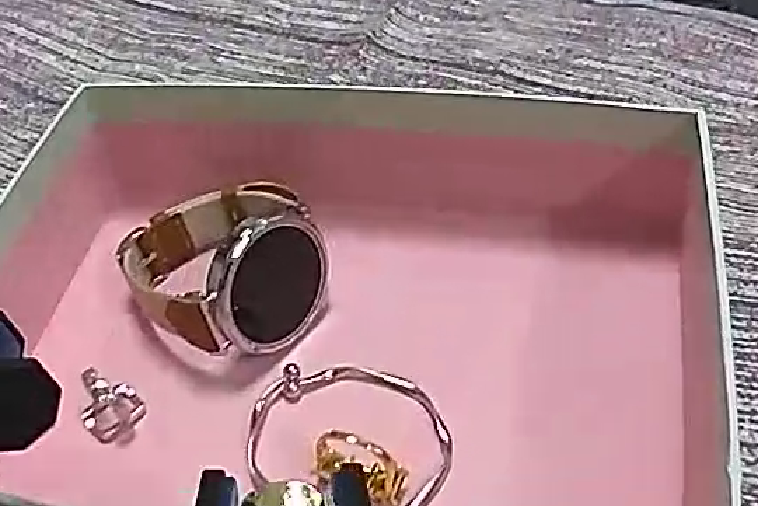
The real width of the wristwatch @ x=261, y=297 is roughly 55mm.
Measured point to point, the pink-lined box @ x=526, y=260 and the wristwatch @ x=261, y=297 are 84mm apart.
